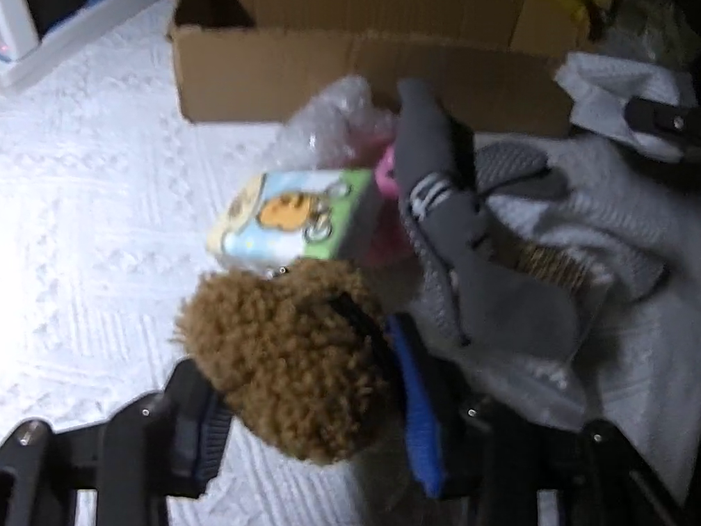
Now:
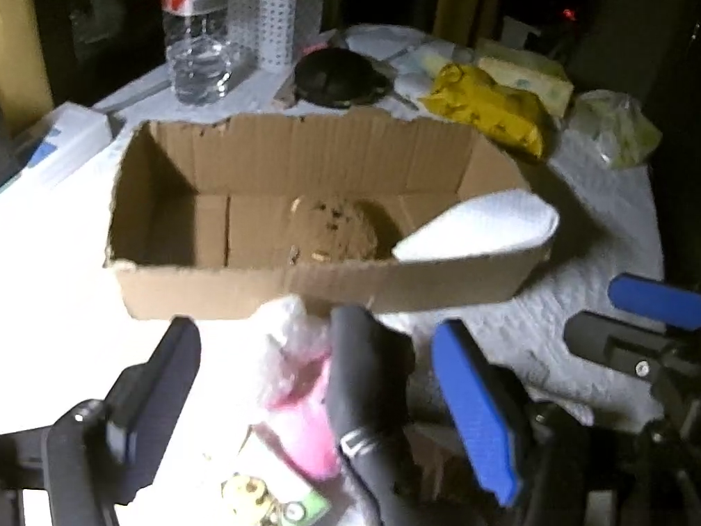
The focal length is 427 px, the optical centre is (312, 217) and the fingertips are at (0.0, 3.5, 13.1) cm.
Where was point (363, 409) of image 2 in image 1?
[435, 156]
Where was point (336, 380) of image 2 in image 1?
[405, 132]
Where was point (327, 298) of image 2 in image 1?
[391, 86]
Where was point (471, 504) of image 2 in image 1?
[552, 284]
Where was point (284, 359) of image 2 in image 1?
[349, 130]
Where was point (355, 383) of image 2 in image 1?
[426, 132]
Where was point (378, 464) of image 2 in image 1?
[454, 215]
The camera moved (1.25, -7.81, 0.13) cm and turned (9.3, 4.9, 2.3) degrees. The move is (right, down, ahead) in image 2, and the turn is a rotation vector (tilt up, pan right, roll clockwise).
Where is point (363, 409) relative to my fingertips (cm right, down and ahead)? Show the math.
Match in image 1: (435, 156)
Lens distortion: too large to triangulate
Estimated depth ≈ 16.2 cm
Right of the camera ≈ 2.1 cm
Down from the camera ≈ 7.9 cm
Offset = (right, down, depth) − fingertips = (2.1, 7.9, 16.2) − (0.0, 3.5, 13.1) = (2.1, 4.4, 3.1) cm
Between the fingers? no
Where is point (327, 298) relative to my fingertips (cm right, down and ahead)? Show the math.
Match in image 1: (391, 86)
Lens distortion: small
With the camera's turn undone = (391, 86) rotated by (-9.3, -4.9, -2.3) degrees = (348, 158)
Shift in y = 158 − 298 = -140 px
Pixels from centre = 158 − 217 = -59 px
Depth = (focal length × move down − pixels from centre × move ahead) ÷ shift = (427 × (-7.81) − (-59) × 0.13) ÷ (-140) = (-3334.87 − (-7.67)) ÷ (-140) = -3327.2 ÷ (-140) = 23.8 cm
Right of the camera = (x − centre x) × depth ÷ focal length = (327 − 312) × 23.8 ÷ 427 = 0.8 cm
Down from the camera = (y − centre y) × depth ÷ focal length = (298 − 217) × 23.8 ÷ 427 = 4.5 cm
Offset = (right, down, depth) − fingertips = (0.8, 4.5, 23.8) − (0.0, 3.5, 13.1) = (0.8, 1.0, 10.7) cm
Between the fingers? no
